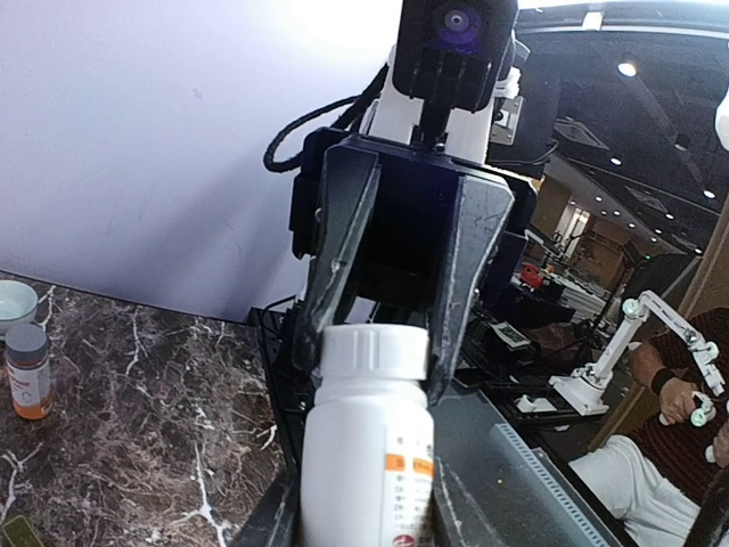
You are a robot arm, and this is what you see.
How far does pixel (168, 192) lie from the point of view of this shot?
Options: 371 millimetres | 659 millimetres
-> 659 millimetres
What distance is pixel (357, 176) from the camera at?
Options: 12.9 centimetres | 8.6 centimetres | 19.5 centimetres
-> 12.9 centimetres
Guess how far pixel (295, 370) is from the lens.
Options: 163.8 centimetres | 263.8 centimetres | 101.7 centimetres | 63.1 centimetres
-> 63.1 centimetres
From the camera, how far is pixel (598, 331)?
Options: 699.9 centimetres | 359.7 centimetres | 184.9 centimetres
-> 359.7 centimetres
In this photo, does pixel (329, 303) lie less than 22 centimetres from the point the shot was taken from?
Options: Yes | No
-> Yes
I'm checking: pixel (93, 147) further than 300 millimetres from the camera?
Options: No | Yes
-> Yes
